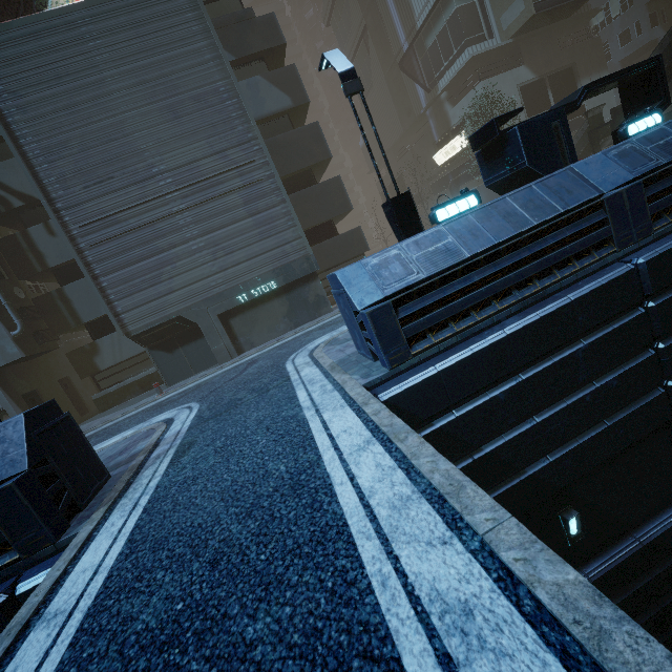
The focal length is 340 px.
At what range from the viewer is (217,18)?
55.2 feet

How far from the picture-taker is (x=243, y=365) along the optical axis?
1324 cm

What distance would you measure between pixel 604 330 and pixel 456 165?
3096cm

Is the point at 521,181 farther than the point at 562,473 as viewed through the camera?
Yes

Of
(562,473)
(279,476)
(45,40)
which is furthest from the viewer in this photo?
(45,40)

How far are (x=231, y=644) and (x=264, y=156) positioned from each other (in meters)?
16.6

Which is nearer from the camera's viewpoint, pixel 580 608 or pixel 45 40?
pixel 580 608

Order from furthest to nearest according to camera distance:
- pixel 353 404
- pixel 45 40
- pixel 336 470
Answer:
pixel 45 40 > pixel 353 404 > pixel 336 470

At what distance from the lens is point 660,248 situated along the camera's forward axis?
6766 mm

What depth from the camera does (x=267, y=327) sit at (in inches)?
643

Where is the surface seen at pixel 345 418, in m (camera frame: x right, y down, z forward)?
(0.15, 1.25, 5.10)

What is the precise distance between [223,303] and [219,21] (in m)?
14.4

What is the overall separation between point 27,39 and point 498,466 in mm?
21389

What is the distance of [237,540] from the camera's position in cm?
348

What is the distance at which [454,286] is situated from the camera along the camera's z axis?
20.7ft

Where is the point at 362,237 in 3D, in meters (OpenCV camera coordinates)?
(1.57, -5.75, 19.69)

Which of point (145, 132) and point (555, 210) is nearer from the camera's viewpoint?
point (555, 210)

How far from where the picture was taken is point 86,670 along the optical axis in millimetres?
2742

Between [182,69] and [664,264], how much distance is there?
17.9 m

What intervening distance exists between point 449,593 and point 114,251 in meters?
16.7

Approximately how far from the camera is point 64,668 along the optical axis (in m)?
2.86

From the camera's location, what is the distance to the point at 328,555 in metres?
2.80

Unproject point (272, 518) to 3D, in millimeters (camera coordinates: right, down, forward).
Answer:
(-676, 1940, 3578)
